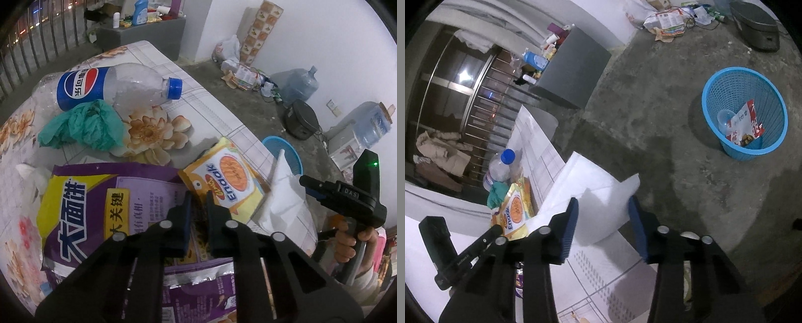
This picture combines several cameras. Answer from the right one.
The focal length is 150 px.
- depth from camera for the blue basket seen at <724, 99>
Round it.
- 13 inches.
- Which is the more faraway one, pixel <492, 204> or pixel <603, 212>?
- Pixel <492, 204>.
- Estimate the depth separation of pixel <501, 62> relative to pixel <644, 255>. Round it.
- 56 inches.
- How far from the camera would you say pixel <570, 189> is? Round it.
- 6 inches.
- Estimate depth: pixel <588, 146>. Round it.
- 38 inches.
- What's the camera depth reading for pixel <714, 214>? Round it.
- 15 inches.
- So how far is pixel <603, 212> from the blue basket seen at <724, 99>? Round it.
- 19 inches.
